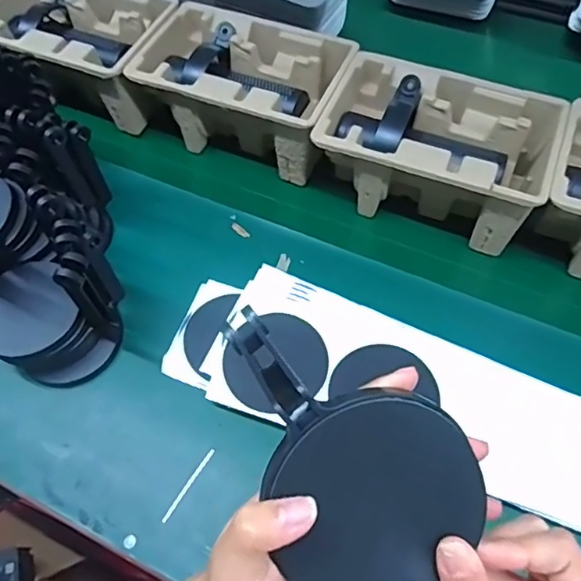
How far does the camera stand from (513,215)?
0.52 metres

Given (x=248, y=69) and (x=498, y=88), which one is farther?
(x=248, y=69)

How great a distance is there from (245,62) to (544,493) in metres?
0.53

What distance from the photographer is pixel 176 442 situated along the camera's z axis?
48.3 centimetres

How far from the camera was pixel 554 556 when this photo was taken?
239mm

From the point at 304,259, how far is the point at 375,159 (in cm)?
12.8

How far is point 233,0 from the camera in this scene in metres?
0.70

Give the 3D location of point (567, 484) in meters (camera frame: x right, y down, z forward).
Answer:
(0.225, 0.158, 0.457)

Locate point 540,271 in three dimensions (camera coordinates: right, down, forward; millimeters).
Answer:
(263, -21, 586)

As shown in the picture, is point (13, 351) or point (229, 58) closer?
point (13, 351)

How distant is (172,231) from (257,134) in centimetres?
15.3

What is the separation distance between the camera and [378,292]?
572 millimetres

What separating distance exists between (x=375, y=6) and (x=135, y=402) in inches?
27.40

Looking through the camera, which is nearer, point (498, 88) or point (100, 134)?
point (498, 88)

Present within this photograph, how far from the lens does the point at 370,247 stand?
0.65 meters

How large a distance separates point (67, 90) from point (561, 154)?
0.59 metres

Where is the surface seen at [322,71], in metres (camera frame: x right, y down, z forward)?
(0.036, -0.254, 0.630)

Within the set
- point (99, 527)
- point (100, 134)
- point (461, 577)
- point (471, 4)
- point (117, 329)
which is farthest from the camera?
point (471, 4)

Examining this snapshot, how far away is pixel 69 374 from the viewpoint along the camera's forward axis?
0.51 meters

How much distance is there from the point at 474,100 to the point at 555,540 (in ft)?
1.50

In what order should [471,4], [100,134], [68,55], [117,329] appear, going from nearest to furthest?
1. [117,329]
2. [68,55]
3. [100,134]
4. [471,4]

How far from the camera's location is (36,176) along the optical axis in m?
0.47

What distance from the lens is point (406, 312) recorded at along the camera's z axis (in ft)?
1.85
